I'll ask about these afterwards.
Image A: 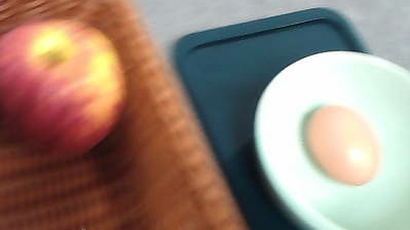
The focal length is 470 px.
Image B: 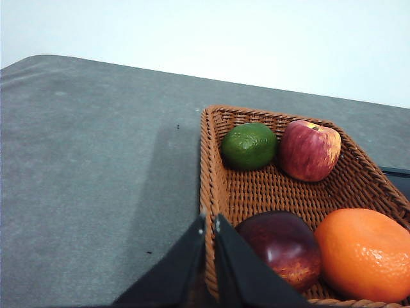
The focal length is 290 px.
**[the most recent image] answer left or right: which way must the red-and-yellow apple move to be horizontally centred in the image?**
Left.

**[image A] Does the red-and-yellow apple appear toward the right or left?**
Left.

